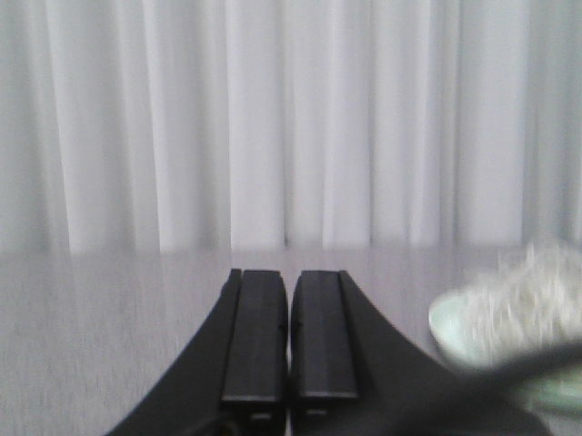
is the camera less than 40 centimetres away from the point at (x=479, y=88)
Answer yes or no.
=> no
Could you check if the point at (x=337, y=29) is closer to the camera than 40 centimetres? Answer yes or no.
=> no
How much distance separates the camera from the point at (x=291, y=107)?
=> about 73 centimetres
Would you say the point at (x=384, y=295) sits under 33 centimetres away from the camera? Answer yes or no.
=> no
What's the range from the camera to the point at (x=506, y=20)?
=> about 68 centimetres
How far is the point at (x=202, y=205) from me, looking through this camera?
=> about 76 centimetres
